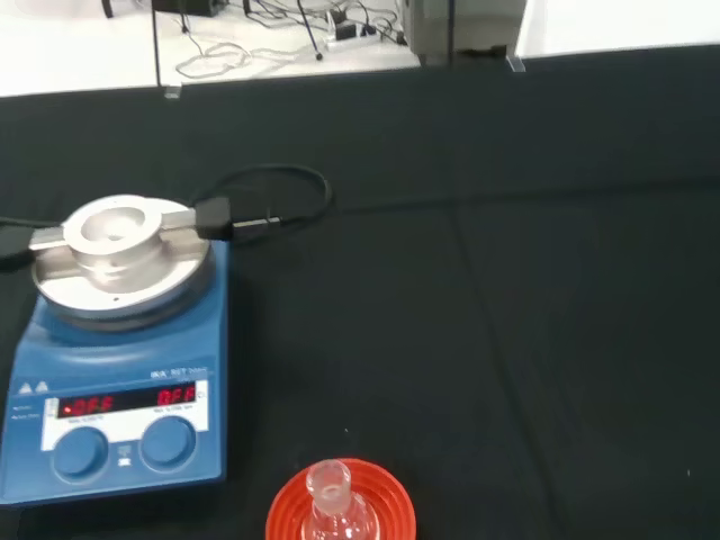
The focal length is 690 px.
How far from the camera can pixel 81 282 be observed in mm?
549

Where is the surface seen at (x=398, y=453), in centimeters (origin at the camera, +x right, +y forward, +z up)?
(2.7, 52.8, -14.0)

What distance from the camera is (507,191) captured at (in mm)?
771

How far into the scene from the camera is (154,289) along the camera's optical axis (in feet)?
1.784

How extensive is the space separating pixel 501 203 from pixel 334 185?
18.9cm

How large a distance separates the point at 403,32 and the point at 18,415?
2.428 metres

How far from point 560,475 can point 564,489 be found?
0.038 feet

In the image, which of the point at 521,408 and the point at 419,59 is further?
the point at 419,59

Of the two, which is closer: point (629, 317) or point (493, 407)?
point (493, 407)

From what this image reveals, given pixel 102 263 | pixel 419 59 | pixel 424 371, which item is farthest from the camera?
pixel 419 59

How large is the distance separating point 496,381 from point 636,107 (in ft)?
1.655

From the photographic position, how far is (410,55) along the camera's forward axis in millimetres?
2626

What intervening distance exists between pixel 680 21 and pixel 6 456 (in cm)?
187.6

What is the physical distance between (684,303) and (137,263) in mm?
483

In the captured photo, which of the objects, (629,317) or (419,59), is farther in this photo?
(419,59)

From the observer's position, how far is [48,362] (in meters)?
0.532

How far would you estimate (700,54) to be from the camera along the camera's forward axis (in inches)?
39.42

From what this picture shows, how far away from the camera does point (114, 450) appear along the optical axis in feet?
1.628

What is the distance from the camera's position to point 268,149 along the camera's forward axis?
85.0cm

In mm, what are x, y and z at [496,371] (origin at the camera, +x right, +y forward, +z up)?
(113, 583, -86)

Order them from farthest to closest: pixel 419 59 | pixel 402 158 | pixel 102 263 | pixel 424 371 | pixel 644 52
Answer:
1. pixel 419 59
2. pixel 644 52
3. pixel 402 158
4. pixel 424 371
5. pixel 102 263

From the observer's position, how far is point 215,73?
8.365ft

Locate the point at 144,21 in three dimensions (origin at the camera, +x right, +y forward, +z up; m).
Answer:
(-0.911, 2.891, 1.040)
